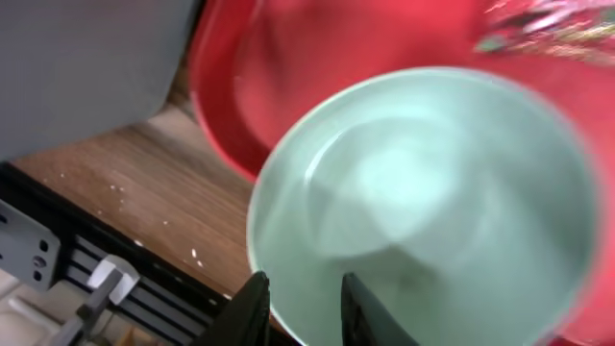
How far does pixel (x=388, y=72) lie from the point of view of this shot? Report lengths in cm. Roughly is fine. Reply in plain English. The depth is 14 centimetres.
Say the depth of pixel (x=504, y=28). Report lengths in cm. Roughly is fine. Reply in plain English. Its depth is about 12 centimetres.
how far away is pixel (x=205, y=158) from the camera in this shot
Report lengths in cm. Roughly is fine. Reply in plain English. 18 centimetres or so.
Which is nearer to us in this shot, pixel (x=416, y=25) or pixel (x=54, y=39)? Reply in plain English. pixel (x=54, y=39)
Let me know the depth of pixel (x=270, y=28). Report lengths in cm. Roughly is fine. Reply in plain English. The depth is 14 centimetres.
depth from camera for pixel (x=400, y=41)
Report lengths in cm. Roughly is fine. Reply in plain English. It's roughly 13 centimetres from the lens.
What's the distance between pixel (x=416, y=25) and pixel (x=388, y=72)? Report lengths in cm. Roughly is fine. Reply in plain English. That's roughly 2 centimetres.
